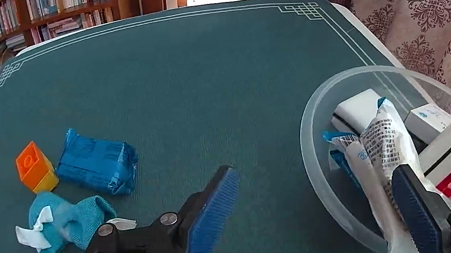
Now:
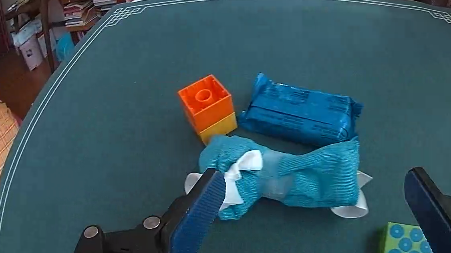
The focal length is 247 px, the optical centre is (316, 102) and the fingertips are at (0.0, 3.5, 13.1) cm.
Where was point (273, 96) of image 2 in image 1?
[73, 151]
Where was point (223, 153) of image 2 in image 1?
[36, 209]
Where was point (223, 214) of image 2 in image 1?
out of view
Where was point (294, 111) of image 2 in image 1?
[83, 164]
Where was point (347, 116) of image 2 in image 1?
[119, 163]
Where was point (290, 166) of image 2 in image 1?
[65, 218]
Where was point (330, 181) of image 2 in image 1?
[83, 231]
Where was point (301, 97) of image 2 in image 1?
[90, 149]
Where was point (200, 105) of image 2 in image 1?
[25, 170]
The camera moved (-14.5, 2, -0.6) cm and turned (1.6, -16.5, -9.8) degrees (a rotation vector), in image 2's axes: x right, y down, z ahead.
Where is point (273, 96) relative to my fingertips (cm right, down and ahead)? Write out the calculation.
Match in image 1: (73, 151)
Lens distortion: too large to triangulate
Depth ≈ 20.1 cm
Right of the camera = (x - centre x) × depth / focal length = (273 - 316) × 20.1 / 247 = -3.5 cm
Down from the camera = (y - centre y) × depth / focal length = (96 - 102) × 20.1 / 247 = -0.5 cm
From the fingertips = (right, down, depth) - fingertips = (-3.5, -0.5, 20.1) - (0.0, 3.5, 13.1) = (-3.5, -4.0, 7.0) cm
Would closing now pinch that exact spot? no
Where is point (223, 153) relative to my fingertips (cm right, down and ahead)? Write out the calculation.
Match in image 1: (36, 209)
Lens distortion: too large to triangulate
Depth ≈ 13.9 cm
Right of the camera ≈ -5.6 cm
Down from the camera ≈ 3.1 cm
From the fingertips = (right, down, depth) - fingertips = (-5.6, 3.1, 13.9) - (0.0, 3.5, 13.1) = (-5.6, -0.4, 0.8) cm
Would closing now pinch that exact spot? no
